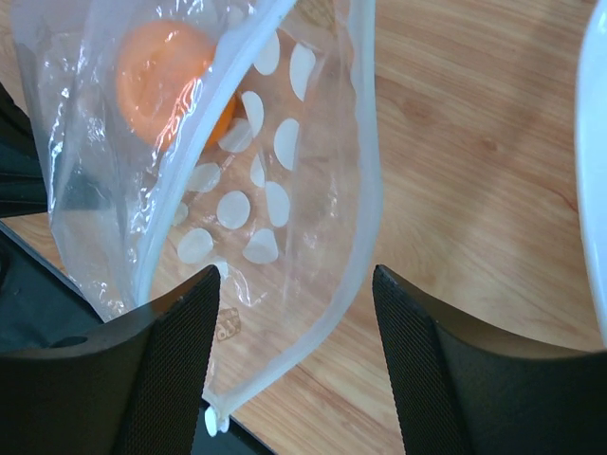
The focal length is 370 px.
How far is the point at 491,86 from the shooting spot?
219 mm

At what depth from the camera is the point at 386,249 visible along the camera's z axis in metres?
0.24

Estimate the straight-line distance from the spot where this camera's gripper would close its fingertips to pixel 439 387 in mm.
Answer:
77

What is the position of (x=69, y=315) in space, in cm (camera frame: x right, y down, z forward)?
(-21.4, 8.3, 33.9)

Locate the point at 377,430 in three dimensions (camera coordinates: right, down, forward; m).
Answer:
(0.053, 0.138, 0.245)

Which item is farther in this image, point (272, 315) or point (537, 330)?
point (272, 315)

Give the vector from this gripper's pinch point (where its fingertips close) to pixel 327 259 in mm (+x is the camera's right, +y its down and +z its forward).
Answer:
(21, 3, 107)

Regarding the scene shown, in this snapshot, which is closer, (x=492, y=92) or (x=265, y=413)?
(x=492, y=92)

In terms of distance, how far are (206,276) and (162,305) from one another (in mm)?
30

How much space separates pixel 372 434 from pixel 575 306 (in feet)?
0.49

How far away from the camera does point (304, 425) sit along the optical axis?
0.863 ft

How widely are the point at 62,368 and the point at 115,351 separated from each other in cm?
1.8

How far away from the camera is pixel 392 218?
241 millimetres

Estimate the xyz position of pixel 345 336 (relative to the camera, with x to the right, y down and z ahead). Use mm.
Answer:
(32, 76, 252)

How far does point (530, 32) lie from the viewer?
0.695ft

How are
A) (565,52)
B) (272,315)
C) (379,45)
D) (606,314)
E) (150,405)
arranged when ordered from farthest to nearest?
(272,315) → (379,45) → (565,52) → (606,314) → (150,405)

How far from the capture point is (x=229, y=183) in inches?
11.00

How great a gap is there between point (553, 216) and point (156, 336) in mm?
220

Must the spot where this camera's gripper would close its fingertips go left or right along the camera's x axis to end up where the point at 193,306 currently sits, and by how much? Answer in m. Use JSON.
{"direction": "left", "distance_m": 0.032}

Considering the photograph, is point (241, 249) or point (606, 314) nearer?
point (606, 314)

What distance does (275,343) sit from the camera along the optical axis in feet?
0.89

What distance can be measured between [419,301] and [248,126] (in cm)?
19.6

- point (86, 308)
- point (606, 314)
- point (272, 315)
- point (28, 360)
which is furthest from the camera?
point (86, 308)

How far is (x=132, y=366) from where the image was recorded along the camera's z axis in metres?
0.07

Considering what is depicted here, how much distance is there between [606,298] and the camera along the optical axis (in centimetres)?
13.1

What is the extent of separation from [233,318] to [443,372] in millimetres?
222

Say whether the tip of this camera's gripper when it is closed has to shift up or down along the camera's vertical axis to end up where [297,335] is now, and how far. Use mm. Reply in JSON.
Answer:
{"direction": "down", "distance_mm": 58}
